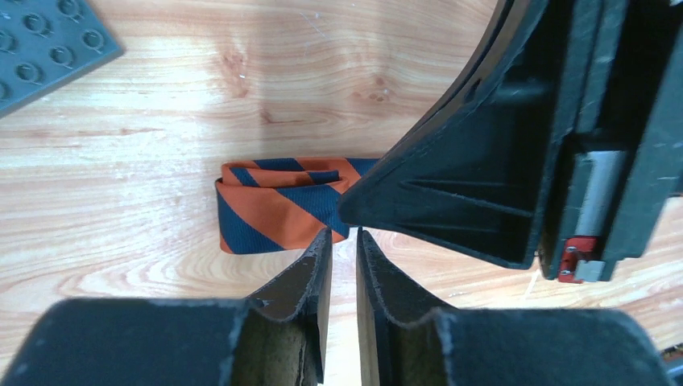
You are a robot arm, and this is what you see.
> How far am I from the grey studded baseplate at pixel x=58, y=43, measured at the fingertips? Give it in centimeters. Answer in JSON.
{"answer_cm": 16}
